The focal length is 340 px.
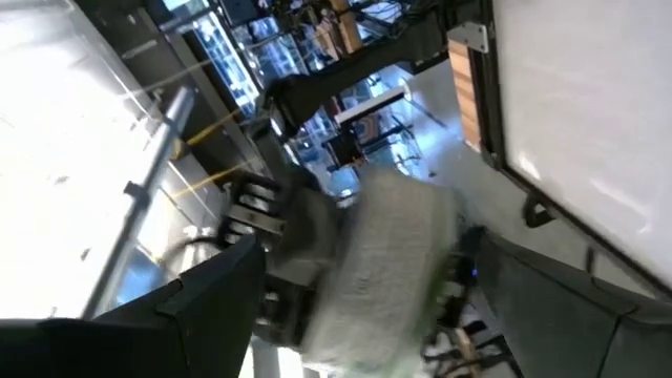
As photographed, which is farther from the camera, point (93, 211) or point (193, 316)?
point (93, 211)

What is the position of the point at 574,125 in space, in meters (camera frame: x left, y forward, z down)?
(-0.363, 0.519, -0.103)

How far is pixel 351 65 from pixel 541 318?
1.762 feet

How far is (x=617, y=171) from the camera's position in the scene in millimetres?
481

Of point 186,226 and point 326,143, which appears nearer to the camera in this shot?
point 186,226

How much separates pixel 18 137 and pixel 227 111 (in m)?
2.11

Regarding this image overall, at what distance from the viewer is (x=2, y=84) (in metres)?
2.66

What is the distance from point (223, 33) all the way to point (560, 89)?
4110 millimetres

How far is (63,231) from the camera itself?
2.47 m

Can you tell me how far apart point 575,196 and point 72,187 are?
3386mm

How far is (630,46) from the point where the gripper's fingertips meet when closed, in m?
0.46

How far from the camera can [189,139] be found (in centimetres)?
441.4

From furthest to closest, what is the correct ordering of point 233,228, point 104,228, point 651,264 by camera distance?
point 104,228 → point 651,264 → point 233,228

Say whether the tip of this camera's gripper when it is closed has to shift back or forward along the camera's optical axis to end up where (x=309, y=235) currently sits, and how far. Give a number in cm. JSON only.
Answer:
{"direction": "forward", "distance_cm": 10.3}

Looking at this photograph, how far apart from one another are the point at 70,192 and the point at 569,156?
3342mm

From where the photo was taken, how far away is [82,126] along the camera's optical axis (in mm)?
3237

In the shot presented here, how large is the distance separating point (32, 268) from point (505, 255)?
2.90 meters

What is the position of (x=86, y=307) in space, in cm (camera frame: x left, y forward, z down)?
(102.6, 136.2, 46.6)

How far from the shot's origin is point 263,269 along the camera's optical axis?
0.10m

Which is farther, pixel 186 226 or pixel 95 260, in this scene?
pixel 186 226

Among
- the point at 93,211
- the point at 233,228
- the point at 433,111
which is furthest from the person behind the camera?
the point at 433,111

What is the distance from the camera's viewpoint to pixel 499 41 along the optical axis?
1.956ft

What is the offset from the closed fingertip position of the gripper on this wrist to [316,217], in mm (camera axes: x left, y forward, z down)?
(24, 103, -3)

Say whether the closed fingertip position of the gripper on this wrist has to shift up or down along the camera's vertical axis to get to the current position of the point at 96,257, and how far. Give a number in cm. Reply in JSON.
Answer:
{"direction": "down", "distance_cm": 29.0}

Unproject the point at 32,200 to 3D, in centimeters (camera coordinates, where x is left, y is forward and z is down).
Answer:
(218.7, 238.9, 5.5)

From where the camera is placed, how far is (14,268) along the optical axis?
2.06 m

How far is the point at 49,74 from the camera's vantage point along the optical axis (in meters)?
3.16
